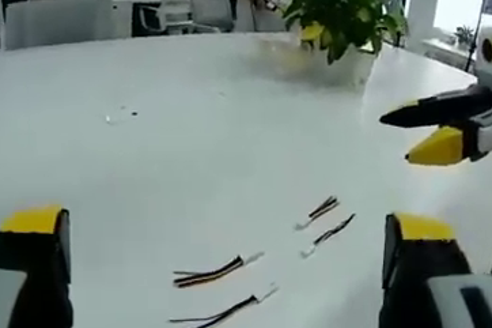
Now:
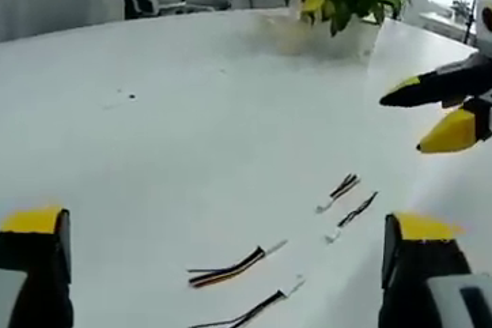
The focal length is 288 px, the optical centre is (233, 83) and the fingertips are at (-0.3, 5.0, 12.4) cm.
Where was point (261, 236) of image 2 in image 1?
[242, 246]
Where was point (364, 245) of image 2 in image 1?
[338, 262]
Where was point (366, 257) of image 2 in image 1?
[338, 272]
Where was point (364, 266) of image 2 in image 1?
[336, 279]
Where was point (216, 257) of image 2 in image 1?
[200, 262]
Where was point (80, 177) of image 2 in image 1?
[81, 184]
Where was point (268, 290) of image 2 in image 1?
[243, 294]
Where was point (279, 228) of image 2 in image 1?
[259, 240]
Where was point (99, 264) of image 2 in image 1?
[97, 265]
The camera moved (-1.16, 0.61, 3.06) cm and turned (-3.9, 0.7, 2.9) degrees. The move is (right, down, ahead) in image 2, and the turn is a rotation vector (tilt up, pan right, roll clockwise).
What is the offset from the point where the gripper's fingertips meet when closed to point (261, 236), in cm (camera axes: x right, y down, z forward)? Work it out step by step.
In image 1: (242, 246)
Lens distortion: too large to triangulate
Depth ≈ 23.6 cm
Right of the camera ≈ 2.6 cm
Down from the camera ≈ 14.0 cm
Offset = (right, down, depth) − fingertips = (2.6, 14.0, 23.6) − (-0.3, 5.0, 12.4) = (2.9, 9.0, 11.2) cm
Between the fingers? no
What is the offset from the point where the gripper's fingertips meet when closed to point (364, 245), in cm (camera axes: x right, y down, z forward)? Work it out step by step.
In image 1: (338, 262)
Lens distortion: too large to triangulate
Depth ≈ 22.1 cm
Right of the camera ≈ 12.5 cm
Down from the camera ≈ 15.4 cm
Offset = (right, down, depth) − fingertips = (12.5, 15.4, 22.1) − (-0.3, 5.0, 12.4) = (12.8, 10.4, 9.7) cm
Between the fingers? no
